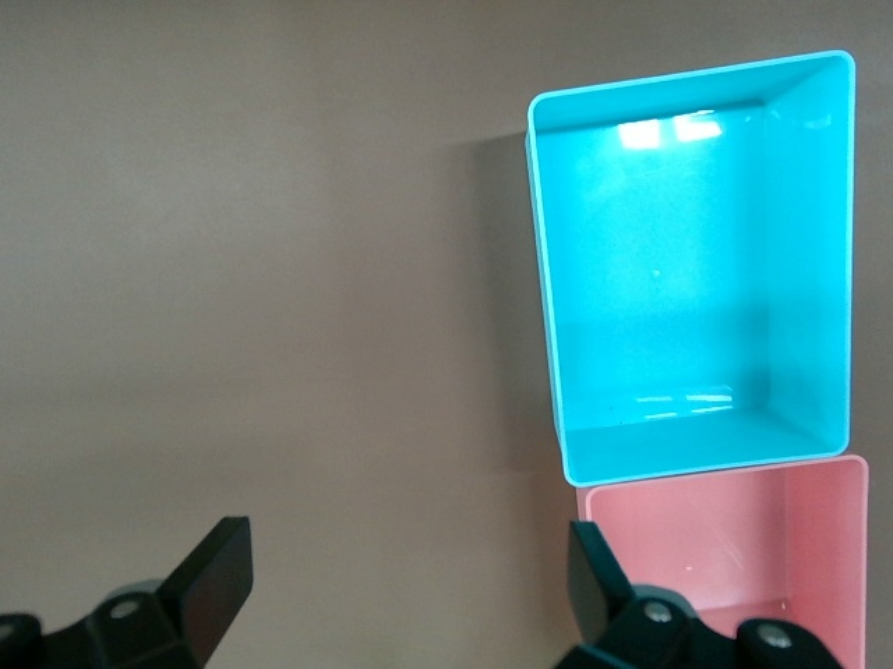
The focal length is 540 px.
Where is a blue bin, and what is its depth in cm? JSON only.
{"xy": [692, 191], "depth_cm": 50.6}
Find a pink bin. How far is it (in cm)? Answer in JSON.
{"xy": [751, 542], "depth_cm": 57.4}
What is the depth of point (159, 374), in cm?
54.3
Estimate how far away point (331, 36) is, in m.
0.479
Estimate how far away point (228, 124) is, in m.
0.495
